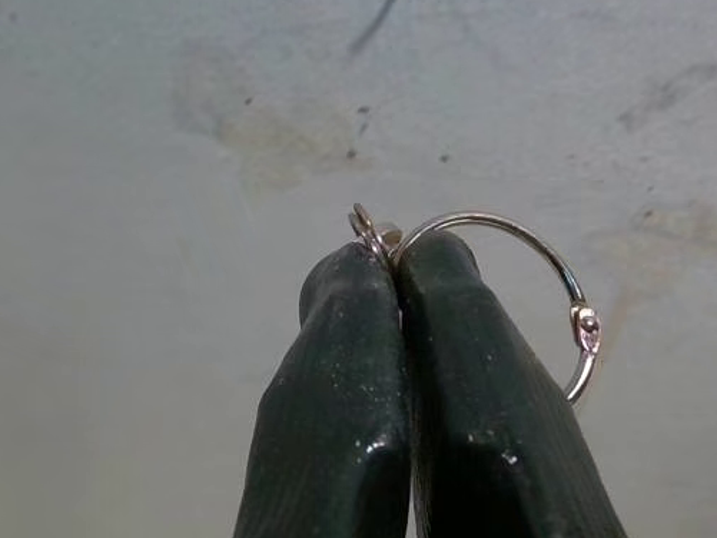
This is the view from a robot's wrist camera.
### Which is nearer to us in this shot, the point at 66,3 or the point at 66,205?
In the depth comparison of the point at 66,3 and the point at 66,205, the closer one is the point at 66,3.

### Compute the depth of the point at 248,13 in camera coordinates. [inches]
The point at 248,13 has a depth from the camera of 12.0 inches.

### What distance separates the point at 302,136 from the camera (inches)?
The distance between the lens and the point at 302,136 is 13.0 inches.

### What's the z-distance of the point at 90,33 from the camera (inches)?
The depth of the point at 90,33 is 12.8 inches.

### What's the z-distance of the point at 686,130 from the camera (inches)?
By my estimate, the point at 686,130 is 11.5 inches from the camera.

